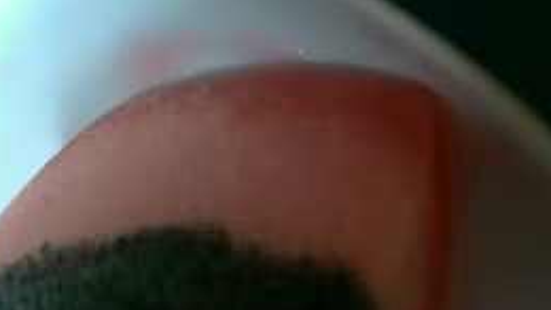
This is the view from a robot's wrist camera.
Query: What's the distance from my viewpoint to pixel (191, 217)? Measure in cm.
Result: 9.0
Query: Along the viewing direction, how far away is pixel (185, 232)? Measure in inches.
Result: 3.5
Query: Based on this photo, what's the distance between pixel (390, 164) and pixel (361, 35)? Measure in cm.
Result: 1.7
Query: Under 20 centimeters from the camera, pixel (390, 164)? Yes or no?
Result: yes
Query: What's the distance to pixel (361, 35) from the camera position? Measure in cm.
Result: 8.9
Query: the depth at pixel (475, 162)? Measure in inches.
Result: 3.5
